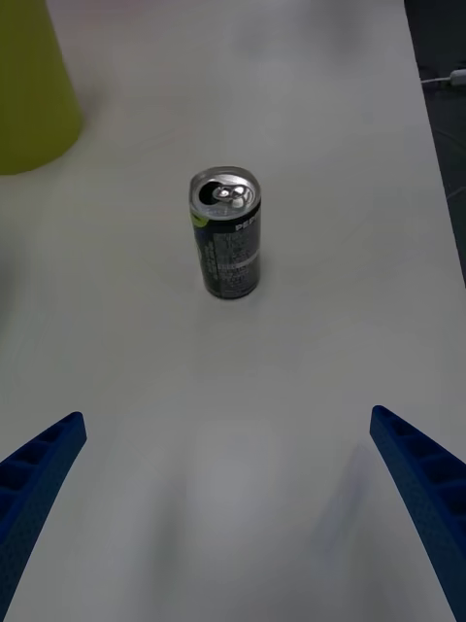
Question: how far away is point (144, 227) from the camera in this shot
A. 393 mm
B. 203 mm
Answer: A

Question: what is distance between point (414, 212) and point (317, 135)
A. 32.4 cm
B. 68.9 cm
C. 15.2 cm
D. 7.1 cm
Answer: C

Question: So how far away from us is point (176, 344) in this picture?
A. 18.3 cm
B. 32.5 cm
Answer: B

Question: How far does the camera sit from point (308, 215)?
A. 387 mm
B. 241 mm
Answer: A

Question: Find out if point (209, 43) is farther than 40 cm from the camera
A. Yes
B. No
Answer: A

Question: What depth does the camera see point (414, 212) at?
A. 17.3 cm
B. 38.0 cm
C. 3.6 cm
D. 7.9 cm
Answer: B

